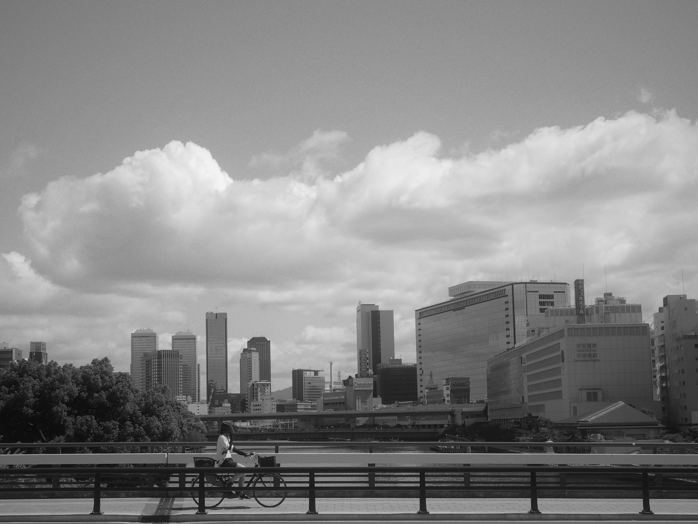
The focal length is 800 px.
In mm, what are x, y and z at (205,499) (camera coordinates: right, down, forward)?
(-3423, 5683, 18752)

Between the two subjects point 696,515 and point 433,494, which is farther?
point 433,494

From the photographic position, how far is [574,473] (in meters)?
17.9

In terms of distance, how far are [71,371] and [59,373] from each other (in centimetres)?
99

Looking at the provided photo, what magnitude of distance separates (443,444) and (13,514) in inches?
548

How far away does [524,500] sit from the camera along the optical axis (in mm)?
20264

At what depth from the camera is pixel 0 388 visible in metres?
53.8

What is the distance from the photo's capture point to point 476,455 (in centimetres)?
2318

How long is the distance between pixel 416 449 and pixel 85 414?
107 ft

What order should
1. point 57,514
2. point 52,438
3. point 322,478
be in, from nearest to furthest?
point 57,514, point 322,478, point 52,438

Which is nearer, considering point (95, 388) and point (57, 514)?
point (57, 514)

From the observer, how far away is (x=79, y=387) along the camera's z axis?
54558 millimetres

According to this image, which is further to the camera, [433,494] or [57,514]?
[433,494]

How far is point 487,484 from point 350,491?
11.7 ft

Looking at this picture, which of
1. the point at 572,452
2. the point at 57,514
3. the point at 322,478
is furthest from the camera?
the point at 572,452

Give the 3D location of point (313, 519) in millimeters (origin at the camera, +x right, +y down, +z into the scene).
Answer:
(-735, 5397, 16483)

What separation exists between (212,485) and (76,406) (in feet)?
129

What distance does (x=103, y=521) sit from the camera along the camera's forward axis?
15902 mm

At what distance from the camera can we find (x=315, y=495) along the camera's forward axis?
18573 mm

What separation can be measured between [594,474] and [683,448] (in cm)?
1165

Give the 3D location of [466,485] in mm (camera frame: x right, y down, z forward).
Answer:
(2788, 5281, 18754)

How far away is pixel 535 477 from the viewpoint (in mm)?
17718

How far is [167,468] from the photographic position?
698 inches
